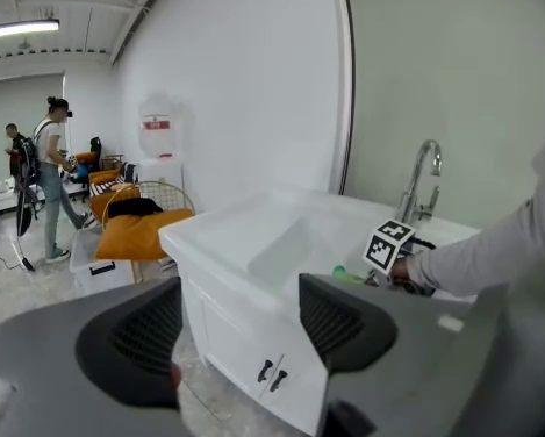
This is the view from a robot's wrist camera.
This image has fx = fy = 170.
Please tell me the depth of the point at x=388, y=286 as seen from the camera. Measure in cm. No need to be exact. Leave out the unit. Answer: 32
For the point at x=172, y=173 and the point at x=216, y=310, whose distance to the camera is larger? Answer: point at x=172, y=173
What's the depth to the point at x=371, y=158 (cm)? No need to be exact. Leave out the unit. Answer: 65
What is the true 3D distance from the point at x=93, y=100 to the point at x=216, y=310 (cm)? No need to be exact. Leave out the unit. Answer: 402
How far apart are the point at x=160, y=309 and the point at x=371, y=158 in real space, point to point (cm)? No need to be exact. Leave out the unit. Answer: 79
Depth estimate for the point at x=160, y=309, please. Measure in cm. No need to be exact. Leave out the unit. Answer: 7
